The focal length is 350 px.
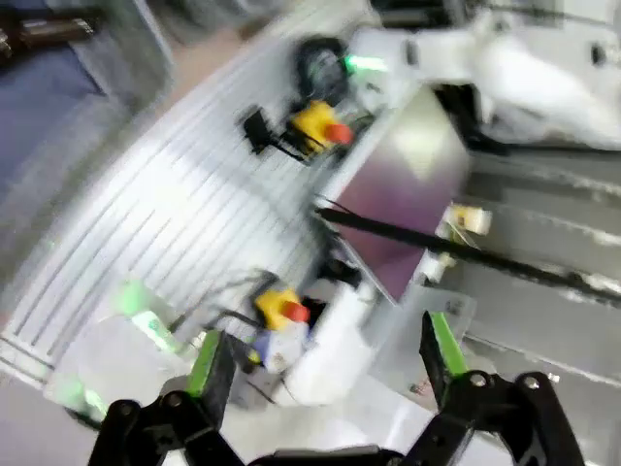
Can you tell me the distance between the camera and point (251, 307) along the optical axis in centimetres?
69.4

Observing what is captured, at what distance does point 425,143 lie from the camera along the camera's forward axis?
965 mm

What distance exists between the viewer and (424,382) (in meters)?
0.870

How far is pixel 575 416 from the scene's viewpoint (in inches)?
65.25

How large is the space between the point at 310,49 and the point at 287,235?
0.388 meters

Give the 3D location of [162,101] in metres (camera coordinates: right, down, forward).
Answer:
(-0.111, -0.102, 0.233)

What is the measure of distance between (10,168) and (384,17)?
2.023 meters

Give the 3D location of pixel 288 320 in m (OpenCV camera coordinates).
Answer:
(-0.043, 0.163, 0.685)

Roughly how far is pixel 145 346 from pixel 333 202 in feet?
1.525

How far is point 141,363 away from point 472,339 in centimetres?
257.1

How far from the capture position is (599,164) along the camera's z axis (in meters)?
2.789

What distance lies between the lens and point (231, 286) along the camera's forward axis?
640 mm

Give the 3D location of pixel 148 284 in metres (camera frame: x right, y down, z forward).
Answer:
(-0.249, 0.071, 0.501)

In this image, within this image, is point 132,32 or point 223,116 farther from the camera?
point 223,116

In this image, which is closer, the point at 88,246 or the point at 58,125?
the point at 58,125

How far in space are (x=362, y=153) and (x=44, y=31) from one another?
0.707 m

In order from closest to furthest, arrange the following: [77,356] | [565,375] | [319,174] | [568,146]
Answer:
[77,356] → [319,174] → [565,375] → [568,146]

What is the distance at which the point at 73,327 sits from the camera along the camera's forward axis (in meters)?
0.412

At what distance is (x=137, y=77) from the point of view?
0.255 metres

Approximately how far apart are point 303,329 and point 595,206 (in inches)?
131.80

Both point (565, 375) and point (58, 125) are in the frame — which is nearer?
point (58, 125)

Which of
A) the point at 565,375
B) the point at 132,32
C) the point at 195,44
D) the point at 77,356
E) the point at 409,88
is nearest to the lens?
the point at 132,32

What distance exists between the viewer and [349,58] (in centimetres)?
70.8
